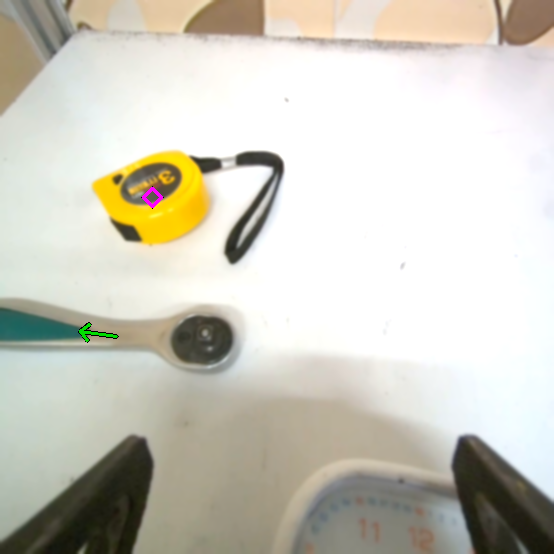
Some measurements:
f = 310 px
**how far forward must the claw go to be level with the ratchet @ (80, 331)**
6.5 cm

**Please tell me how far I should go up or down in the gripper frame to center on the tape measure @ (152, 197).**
4.7 cm up

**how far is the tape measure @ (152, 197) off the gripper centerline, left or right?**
8.4 cm left

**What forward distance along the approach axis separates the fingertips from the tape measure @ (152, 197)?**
11.2 cm

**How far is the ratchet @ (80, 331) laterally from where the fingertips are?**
11.2 cm left

